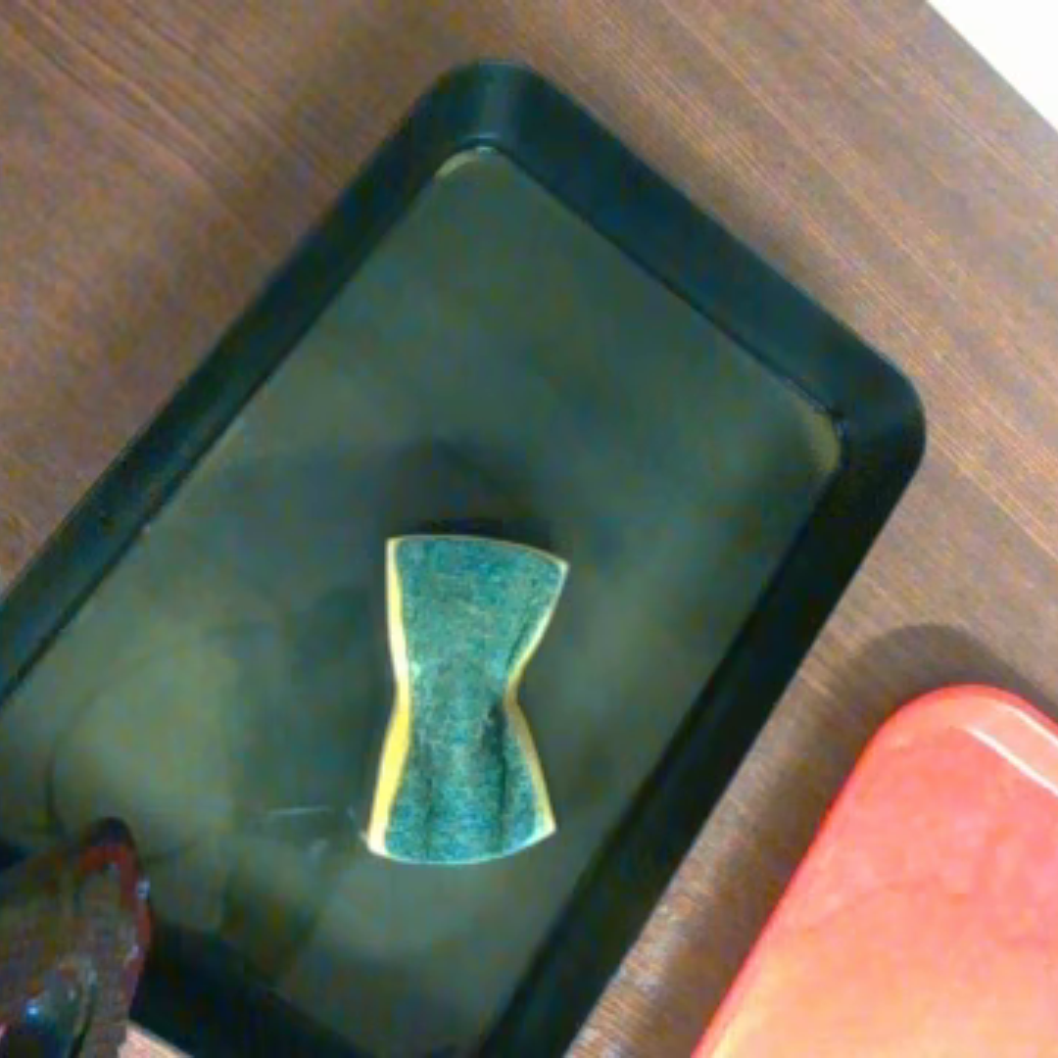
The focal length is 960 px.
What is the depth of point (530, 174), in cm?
32.1
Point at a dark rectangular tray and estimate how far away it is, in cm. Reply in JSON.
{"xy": [650, 386], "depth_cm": 32.8}
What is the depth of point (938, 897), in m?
0.341
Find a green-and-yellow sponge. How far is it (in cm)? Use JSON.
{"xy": [468, 700], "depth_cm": 27.4}
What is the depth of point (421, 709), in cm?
27.1
